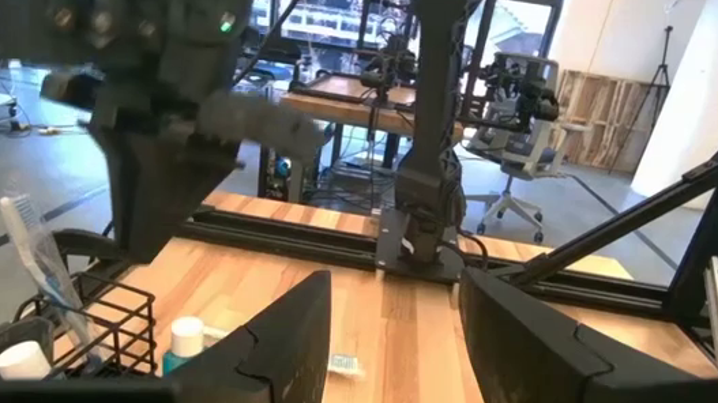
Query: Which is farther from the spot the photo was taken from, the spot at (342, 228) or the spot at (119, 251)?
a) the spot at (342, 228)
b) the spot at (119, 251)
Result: a)
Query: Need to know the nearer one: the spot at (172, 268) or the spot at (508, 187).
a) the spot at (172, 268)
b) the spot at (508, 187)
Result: a)
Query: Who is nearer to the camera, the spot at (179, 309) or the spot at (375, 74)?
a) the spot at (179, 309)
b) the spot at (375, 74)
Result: a)
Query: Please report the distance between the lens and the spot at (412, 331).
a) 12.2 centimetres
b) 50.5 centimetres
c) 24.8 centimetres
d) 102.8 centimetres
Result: b)
